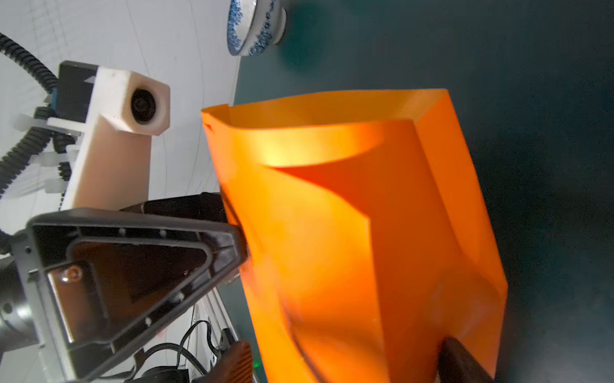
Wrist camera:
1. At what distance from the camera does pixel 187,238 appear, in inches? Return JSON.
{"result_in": 5.0}
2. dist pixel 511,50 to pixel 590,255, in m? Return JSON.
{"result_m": 0.114}
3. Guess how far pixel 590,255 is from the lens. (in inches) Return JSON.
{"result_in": 4.7}
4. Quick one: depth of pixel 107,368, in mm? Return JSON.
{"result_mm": 126}
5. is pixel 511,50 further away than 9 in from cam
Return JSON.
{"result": false}
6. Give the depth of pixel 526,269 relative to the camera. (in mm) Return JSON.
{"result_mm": 141}
